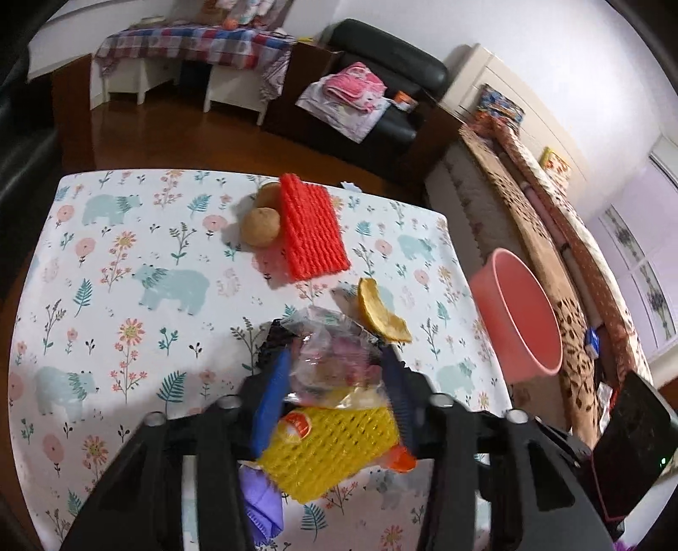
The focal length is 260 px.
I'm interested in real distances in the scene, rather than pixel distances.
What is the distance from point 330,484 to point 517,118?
85.07 inches

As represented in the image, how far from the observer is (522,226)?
2.140 ft

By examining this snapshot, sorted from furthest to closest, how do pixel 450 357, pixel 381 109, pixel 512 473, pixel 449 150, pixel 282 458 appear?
pixel 449 150, pixel 381 109, pixel 450 357, pixel 282 458, pixel 512 473

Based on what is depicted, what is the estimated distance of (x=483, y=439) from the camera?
0.201 feet

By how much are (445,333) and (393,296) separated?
0.249ft

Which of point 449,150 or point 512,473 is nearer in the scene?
point 512,473

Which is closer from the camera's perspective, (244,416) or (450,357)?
(244,416)

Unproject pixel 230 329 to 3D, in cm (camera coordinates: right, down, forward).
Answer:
(-7.8, 3.0, 17.9)

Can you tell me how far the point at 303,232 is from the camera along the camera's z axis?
0.21 meters

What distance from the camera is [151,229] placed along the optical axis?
0.609 ft

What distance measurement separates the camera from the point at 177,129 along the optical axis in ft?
3.23

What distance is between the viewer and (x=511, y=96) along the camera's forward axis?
3.796ft

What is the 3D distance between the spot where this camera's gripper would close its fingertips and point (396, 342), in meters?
0.12

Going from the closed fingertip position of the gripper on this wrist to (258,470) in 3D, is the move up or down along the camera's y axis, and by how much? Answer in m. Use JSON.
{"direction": "down", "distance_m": 0.066}

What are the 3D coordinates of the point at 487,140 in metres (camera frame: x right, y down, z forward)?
(0.931, -0.911, 1.227)

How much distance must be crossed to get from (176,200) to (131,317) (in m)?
0.12

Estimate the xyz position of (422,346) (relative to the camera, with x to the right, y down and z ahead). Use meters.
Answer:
(0.086, 0.059, 0.246)

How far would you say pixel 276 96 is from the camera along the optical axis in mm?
1008

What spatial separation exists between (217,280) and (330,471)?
0.521 feet

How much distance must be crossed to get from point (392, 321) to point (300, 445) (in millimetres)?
146

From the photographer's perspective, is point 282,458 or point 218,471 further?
point 282,458

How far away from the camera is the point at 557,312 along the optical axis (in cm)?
47.6

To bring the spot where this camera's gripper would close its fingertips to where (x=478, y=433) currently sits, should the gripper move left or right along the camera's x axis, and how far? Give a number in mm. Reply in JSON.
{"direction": "right", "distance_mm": 44}

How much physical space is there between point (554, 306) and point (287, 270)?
2.141 feet

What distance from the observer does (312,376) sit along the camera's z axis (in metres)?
0.12

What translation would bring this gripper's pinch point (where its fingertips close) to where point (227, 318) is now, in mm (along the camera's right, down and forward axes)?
(-81, -12, 52)

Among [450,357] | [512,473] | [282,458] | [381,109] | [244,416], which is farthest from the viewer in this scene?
[381,109]
